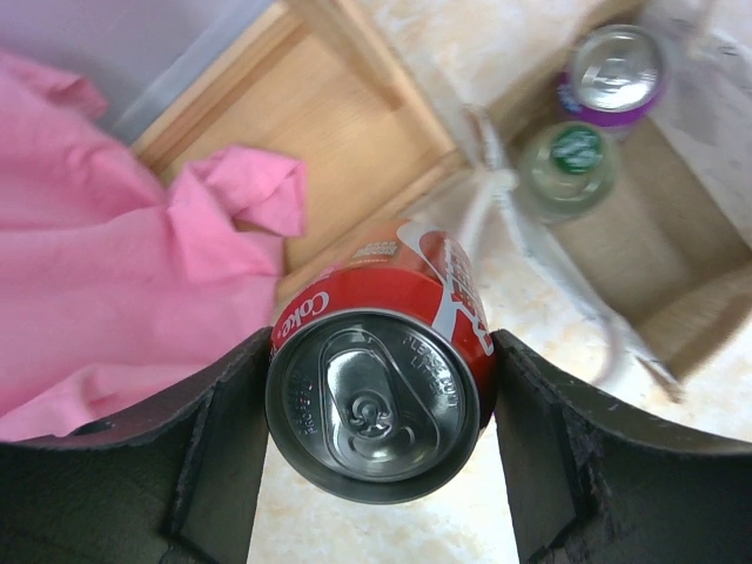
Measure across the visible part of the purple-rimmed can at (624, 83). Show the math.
True size: about 6.0 cm
Opposite edges: (574, 54), (656, 102)
Apparent size = sqrt((656 - 574)^2 + (102 - 54)^2) = 95 px
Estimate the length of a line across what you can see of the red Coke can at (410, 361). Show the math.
True size: about 5.8 cm
Opposite edges: (273, 361), (495, 361)
Apparent size = 495 - 273 = 222 px
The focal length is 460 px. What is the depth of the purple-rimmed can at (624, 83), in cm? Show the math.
Distance = focal length * true size / apparent size = 460 * 6.0 / 95 = 29.1 cm
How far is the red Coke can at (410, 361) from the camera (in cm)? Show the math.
Distance = focal length * true size / apparent size = 460 * 5.8 / 222 = 12.0 cm
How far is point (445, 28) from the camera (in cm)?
43.3
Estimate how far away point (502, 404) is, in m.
0.123
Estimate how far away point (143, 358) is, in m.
0.363
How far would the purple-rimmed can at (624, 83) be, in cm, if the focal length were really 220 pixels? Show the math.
Distance = focal length * true size / apparent size = 220 * 6.0 / 95 = 13.9 cm
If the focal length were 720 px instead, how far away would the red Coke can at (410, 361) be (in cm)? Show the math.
Distance = focal length * true size / apparent size = 720 * 5.8 / 222 = 18.8 cm
